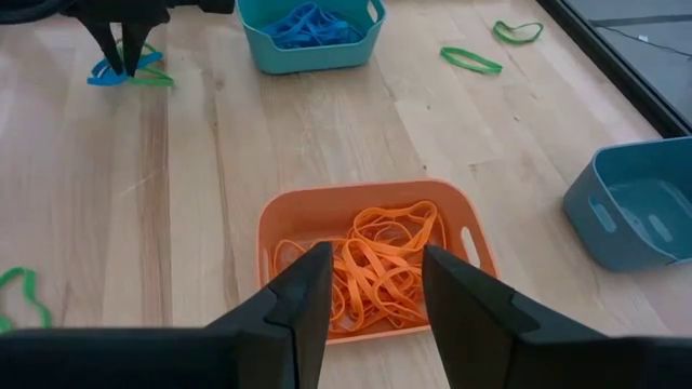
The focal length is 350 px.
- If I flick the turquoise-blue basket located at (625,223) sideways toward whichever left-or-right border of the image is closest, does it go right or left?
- right
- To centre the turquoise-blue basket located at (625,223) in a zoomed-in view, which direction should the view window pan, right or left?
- right
